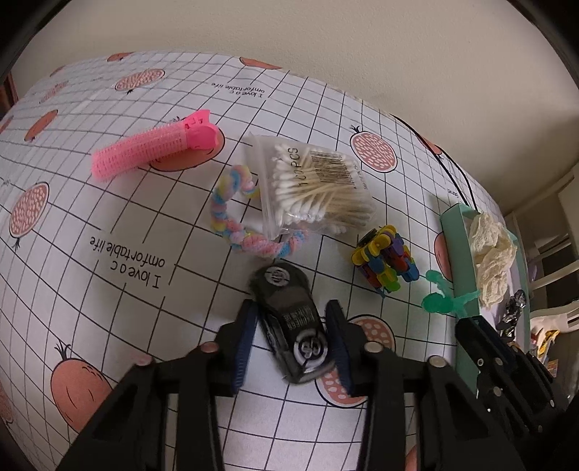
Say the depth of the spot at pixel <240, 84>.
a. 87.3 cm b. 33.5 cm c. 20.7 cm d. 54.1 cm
c. 20.7 cm
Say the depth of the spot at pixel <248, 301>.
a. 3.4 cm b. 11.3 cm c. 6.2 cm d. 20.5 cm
b. 11.3 cm
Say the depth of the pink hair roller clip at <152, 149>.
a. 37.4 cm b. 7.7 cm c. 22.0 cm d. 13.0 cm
d. 13.0 cm
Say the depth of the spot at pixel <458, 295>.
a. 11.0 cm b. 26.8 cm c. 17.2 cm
c. 17.2 cm
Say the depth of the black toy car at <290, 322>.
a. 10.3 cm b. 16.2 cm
a. 10.3 cm
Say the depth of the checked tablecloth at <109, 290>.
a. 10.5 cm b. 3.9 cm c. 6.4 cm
a. 10.5 cm
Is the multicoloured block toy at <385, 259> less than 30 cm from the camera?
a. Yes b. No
a. Yes
